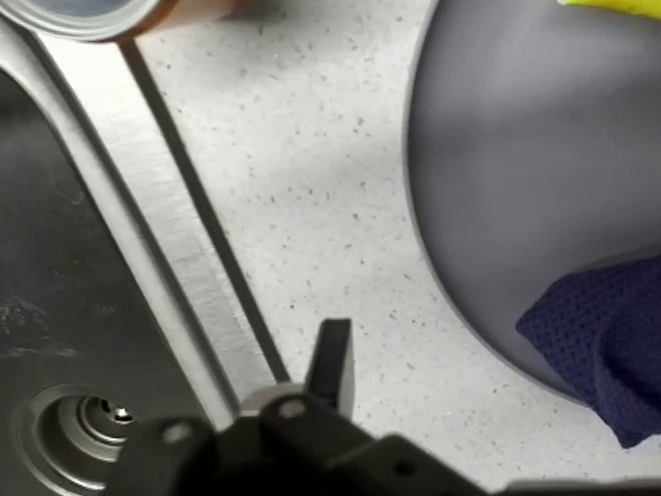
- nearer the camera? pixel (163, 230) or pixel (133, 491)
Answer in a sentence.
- Of pixel (163, 230) and pixel (133, 491), nearest the camera position is pixel (133, 491).
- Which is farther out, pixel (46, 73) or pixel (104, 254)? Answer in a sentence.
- When pixel (46, 73) and pixel (104, 254) are compared by camera distance, the farther is pixel (104, 254).
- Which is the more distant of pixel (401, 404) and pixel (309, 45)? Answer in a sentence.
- When pixel (401, 404) and pixel (309, 45) are compared by camera distance, the farther is pixel (401, 404).
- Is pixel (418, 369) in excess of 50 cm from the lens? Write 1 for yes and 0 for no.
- 0
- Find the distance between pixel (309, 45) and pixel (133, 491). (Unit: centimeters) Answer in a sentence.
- A straight line from pixel (309, 45) to pixel (133, 491) would be 20.3 cm long.
